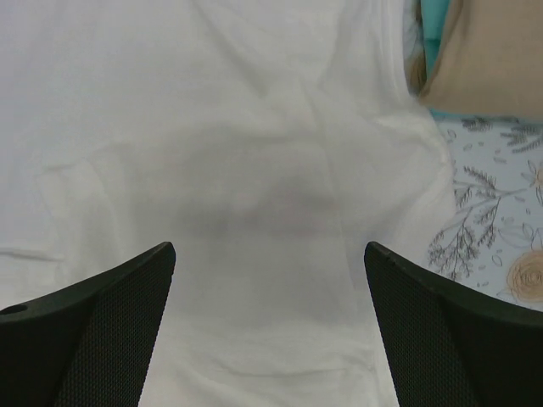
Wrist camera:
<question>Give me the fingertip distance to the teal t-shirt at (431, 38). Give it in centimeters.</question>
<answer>approx. 16.1 cm</answer>
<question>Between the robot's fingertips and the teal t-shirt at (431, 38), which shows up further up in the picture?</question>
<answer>the teal t-shirt at (431, 38)</answer>
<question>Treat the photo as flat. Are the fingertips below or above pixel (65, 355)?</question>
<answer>above</answer>
